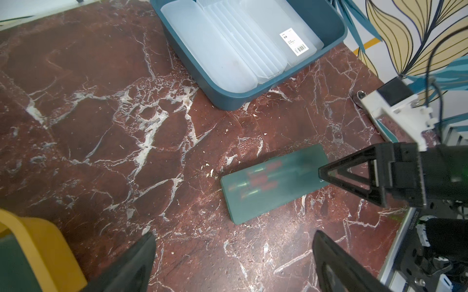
Are you pointing at the carried green case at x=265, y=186 closely enough that the miss is under 2 in? Yes or no?
No.

How far is it, along the gripper's heading, from the fingertips to the carried green case? No need to be exact.
6 in.

